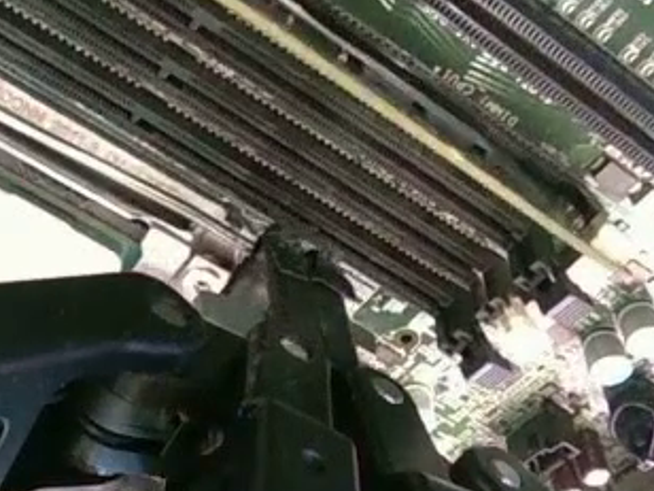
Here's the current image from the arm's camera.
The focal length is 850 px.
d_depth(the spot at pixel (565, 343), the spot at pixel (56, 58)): 1.5 in
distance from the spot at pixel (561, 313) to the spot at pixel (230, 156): 2.6 in
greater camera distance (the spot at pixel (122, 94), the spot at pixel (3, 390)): the spot at pixel (122, 94)
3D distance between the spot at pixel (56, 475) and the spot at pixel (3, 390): 0.8 in
